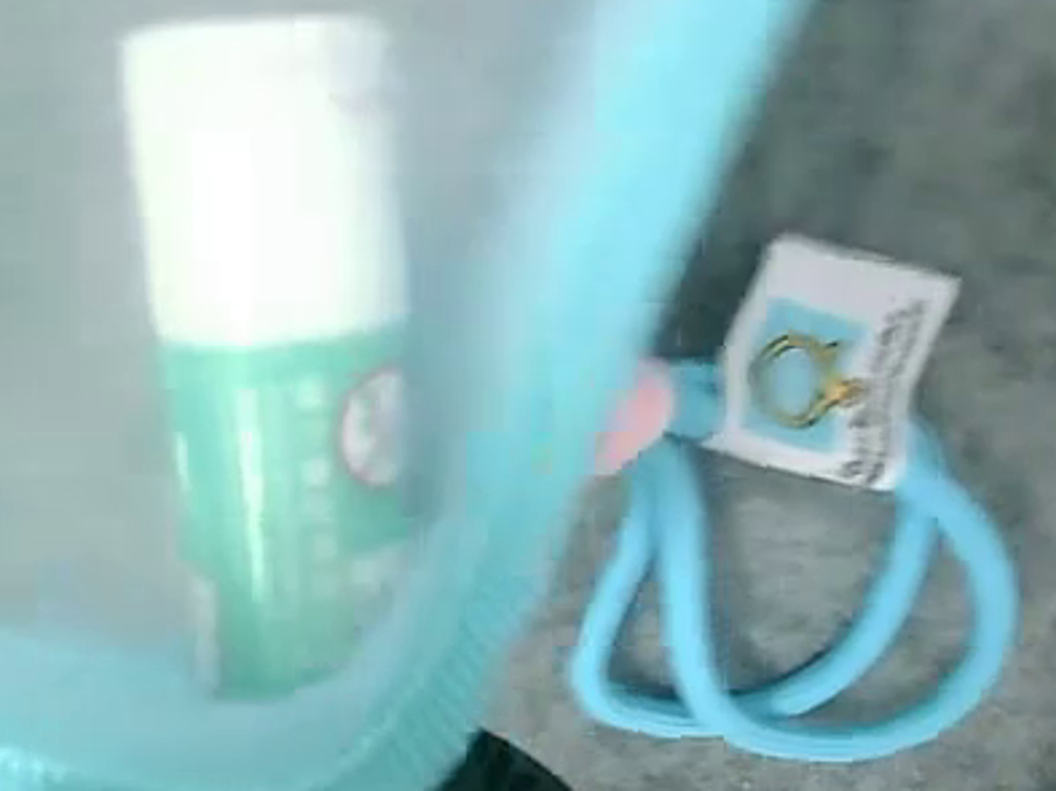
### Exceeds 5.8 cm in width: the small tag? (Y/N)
N

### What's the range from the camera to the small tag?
Its depth is about 17 cm.

